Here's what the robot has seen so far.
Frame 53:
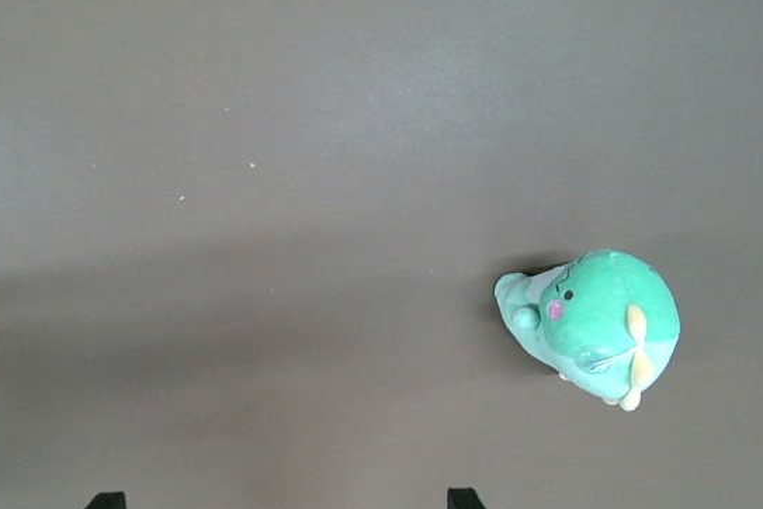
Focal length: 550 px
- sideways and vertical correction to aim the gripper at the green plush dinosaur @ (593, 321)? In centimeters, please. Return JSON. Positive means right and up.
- {"right_cm": 22.2, "up_cm": 1.5}
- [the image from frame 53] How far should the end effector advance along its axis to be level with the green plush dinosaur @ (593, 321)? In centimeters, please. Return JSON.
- {"answer_cm": 25.5}
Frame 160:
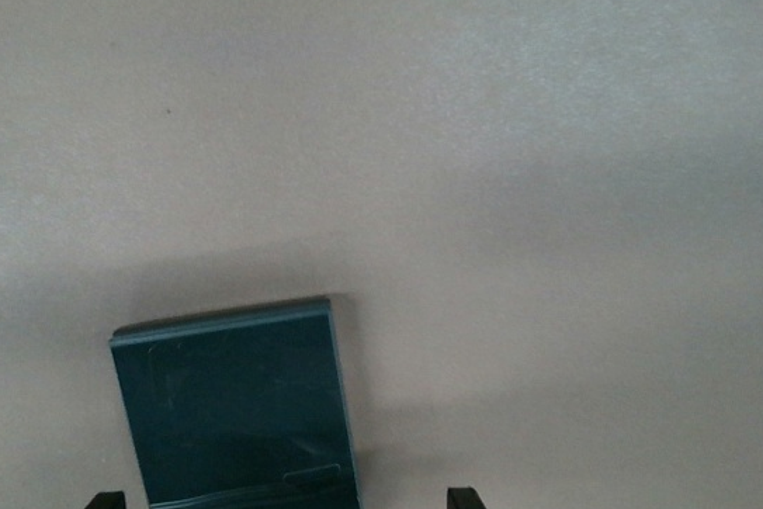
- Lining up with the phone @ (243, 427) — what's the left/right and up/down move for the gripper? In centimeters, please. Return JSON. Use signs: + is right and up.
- {"right_cm": -1.4, "up_cm": 2.0}
